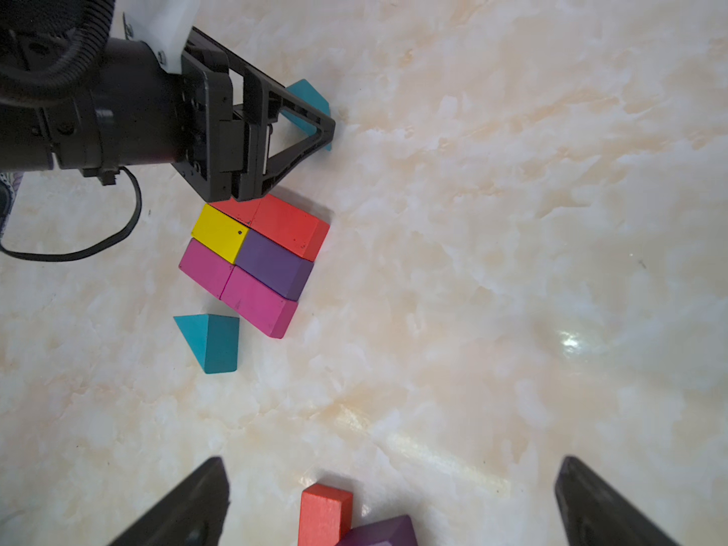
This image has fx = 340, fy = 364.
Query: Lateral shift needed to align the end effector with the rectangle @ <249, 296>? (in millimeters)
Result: 110 mm to the left
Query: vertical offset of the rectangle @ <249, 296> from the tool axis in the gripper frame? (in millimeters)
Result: 31 mm down
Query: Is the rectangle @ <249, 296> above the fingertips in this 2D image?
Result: yes
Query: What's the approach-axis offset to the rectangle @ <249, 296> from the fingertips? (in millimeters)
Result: 164 mm
